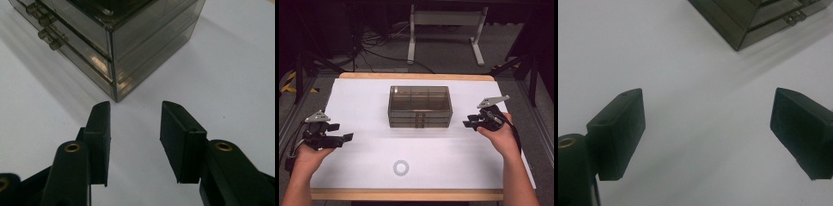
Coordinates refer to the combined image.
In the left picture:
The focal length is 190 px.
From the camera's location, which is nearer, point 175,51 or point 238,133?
point 238,133

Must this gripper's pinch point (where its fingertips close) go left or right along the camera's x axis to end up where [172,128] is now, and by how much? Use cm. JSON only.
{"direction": "right", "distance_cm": 1.8}

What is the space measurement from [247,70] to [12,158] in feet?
0.924

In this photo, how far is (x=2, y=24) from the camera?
0.834ft

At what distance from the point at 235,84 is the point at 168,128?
0.559ft

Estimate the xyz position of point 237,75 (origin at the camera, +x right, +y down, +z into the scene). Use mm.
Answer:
(118, -32, 232)

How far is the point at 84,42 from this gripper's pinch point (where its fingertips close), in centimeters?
8.8

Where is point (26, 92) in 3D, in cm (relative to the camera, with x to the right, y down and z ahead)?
(-13.2, -1.3, 20.9)

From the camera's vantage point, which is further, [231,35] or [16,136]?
[231,35]

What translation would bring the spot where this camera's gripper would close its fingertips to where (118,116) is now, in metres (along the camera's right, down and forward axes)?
(-0.019, 0.008, 0.090)

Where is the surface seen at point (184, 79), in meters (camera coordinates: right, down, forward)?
(0.054, -0.028, 0.226)

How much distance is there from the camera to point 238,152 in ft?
0.223

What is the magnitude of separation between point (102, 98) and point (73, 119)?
4.0 centimetres

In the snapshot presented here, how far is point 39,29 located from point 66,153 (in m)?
0.237

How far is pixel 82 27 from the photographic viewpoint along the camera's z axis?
0.145m

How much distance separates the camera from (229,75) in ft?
0.761

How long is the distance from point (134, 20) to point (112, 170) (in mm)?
134

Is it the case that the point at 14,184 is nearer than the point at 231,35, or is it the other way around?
the point at 14,184

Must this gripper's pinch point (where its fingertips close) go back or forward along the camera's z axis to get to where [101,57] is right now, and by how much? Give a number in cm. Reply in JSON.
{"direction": "forward", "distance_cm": 4.1}

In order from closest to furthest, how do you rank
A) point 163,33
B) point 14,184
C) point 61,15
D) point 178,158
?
1. point 14,184
2. point 178,158
3. point 61,15
4. point 163,33

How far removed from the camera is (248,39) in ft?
0.853

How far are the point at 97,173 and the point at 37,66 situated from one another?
202 mm

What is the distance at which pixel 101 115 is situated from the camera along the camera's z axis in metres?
0.086

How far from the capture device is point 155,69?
0.226 meters

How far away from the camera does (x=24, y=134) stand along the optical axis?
0.616 ft

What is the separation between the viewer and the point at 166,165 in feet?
0.599

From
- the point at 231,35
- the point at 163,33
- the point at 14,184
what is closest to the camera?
the point at 14,184
